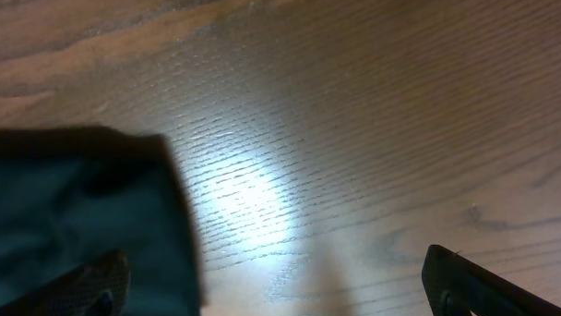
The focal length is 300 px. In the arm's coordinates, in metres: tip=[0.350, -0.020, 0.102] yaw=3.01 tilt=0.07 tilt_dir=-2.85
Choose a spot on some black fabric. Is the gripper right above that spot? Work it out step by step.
Black fabric: at (79, 198)
Going straight down, the gripper lands at: (262, 147)
Gap right in the image ≈ -0.126 m
Gap up in the image ≈ -0.034 m
Image right, in the arm's axes = (cos(yaw), sin(yaw)) = (cos(3.01), sin(3.01)) = (-0.991, 0.131)
Image up, in the arm's axes = (-sin(yaw), cos(yaw)) = (-0.131, -0.991)
Move = gap right * image right + gap up * image up = -0.126 * (-0.991, 0.131) + (-0.034) * (-0.131, -0.991) = (0.129, 0.017) m
Target = tip + move = (0.350, -0.020) + (0.129, 0.017) = (0.479, -0.003) m
Length of the move = sqrt(0.129^2 + 0.017^2) = 0.130 m
Lined up (within 0.02 m)? 0.130 >= 0.02, so no
